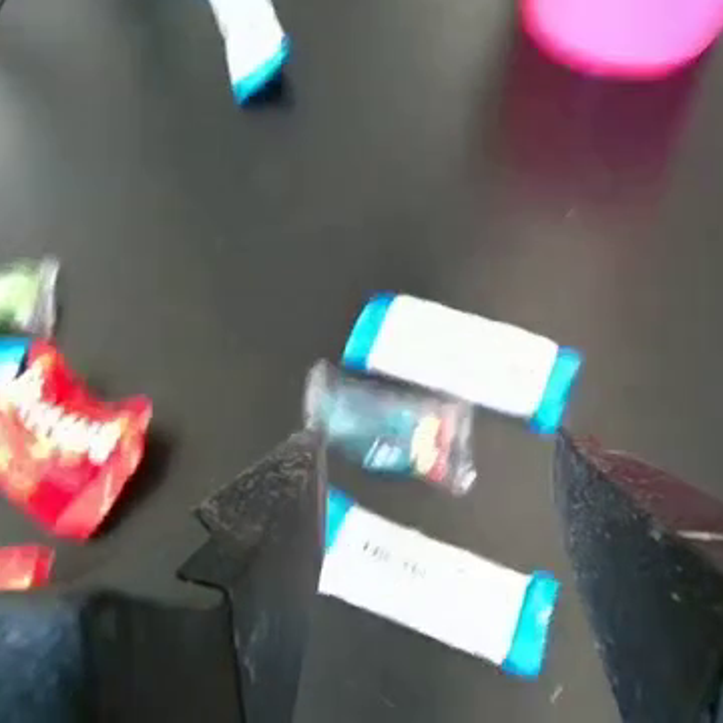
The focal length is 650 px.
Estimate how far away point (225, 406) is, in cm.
27.6
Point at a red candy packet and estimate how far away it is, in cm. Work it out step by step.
Location: (53, 442)
Endpoints: (2, 386), (123, 485)
Apparent size = sqrt((123 - 2)^2 + (485 - 386)^2) = 156 px
Real size: about 6.1 cm
Distance = focal length * real size / apparent size = 650 * 6.1 / 156 = 25.4 cm
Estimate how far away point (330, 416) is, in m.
0.270
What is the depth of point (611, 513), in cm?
8.4
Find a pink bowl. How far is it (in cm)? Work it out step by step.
Location: (621, 39)
Endpoints: (537, 40), (713, 40)
Apparent size = 713 - 537 = 176 px
Real size: about 8.9 cm
Distance = focal length * real size / apparent size = 650 * 8.9 / 176 = 32.9 cm
